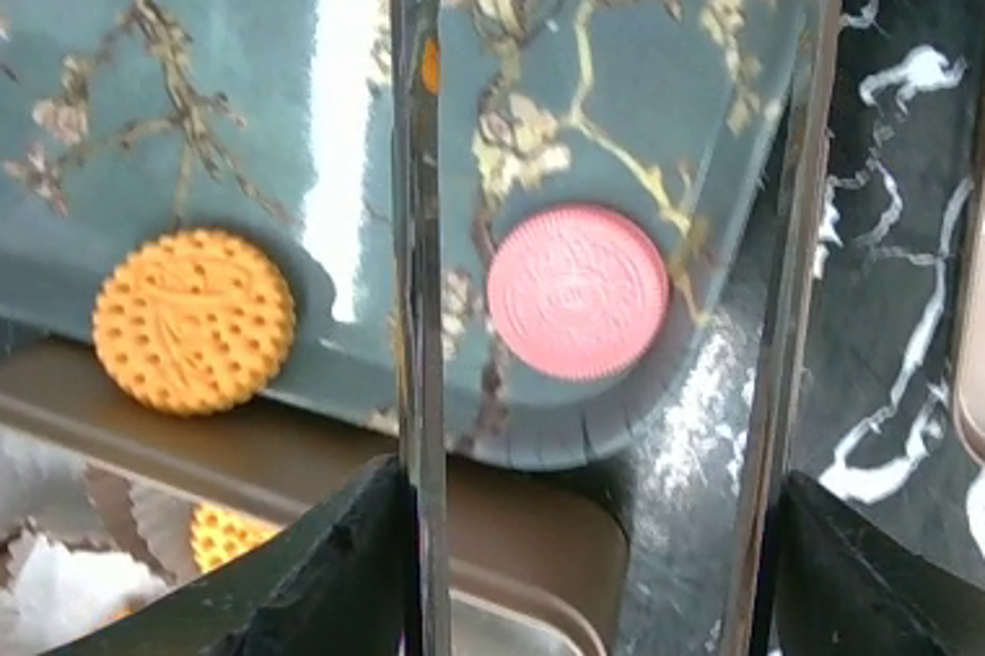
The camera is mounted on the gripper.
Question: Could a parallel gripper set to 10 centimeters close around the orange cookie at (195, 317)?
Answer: Yes.

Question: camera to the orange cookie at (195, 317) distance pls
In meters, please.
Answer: 0.253 meters.

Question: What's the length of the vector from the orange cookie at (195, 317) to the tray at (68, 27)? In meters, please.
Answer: 0.080 meters.

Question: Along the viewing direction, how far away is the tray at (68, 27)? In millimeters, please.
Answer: 253 millimeters.

